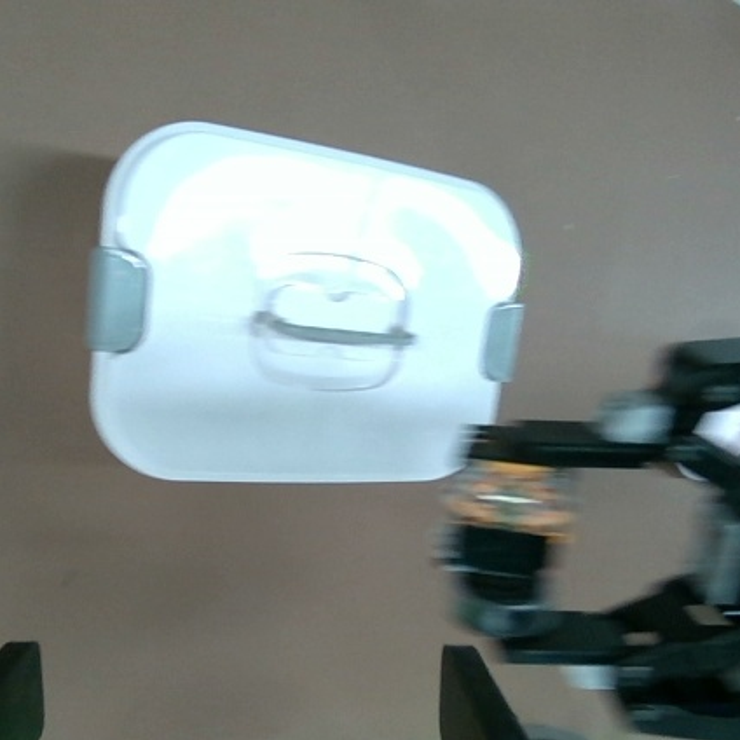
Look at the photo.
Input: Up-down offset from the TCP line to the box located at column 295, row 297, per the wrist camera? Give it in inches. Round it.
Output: 5 inches up
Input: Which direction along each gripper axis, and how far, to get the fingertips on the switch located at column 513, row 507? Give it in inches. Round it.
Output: 4 inches to the right, 1 inch up, 5 inches forward
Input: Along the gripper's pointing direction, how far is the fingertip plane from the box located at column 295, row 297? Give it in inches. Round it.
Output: 12 inches
